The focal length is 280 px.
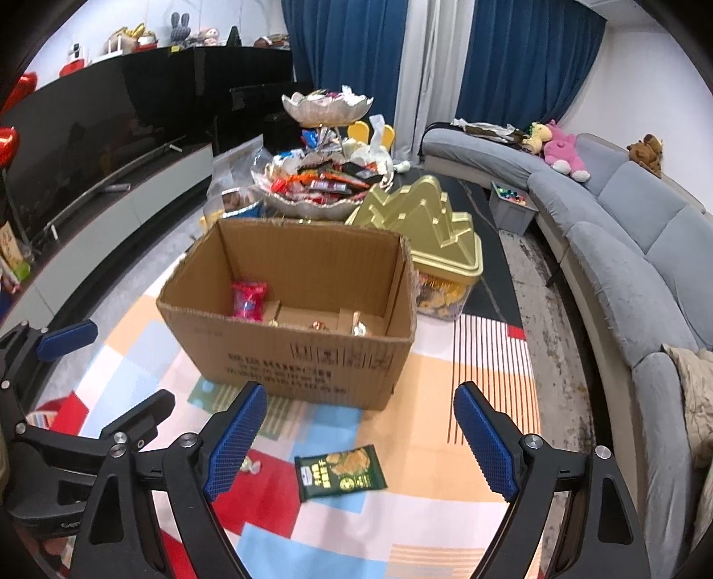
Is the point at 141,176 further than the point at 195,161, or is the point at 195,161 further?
the point at 195,161

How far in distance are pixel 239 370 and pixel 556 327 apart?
1197 millimetres

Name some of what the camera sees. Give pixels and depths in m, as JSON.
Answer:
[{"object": "patchwork mat", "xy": [446, 525], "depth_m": 0.214}, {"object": "open cardboard box", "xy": [312, 356], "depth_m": 0.222}]

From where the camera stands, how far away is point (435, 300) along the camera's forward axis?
39.3 cm

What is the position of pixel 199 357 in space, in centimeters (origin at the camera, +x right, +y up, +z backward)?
(-17.4, -5.5, -25.7)

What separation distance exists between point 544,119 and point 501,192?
123.4 cm

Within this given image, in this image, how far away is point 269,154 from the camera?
591 mm

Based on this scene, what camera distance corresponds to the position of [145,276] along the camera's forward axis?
102.0cm

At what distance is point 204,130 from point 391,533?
2033mm

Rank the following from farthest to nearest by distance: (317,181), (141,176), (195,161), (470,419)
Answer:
(195,161) > (141,176) > (317,181) > (470,419)

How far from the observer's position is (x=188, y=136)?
131.1 cm

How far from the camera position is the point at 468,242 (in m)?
0.342

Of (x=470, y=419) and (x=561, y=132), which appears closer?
(x=470, y=419)

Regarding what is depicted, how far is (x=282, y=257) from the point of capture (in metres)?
0.329

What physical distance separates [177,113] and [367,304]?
1.876 m

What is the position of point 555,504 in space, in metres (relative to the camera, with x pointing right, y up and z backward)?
(0.566, -0.576, -0.486)

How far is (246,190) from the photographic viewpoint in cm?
39.1

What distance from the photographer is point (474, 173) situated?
1.550m
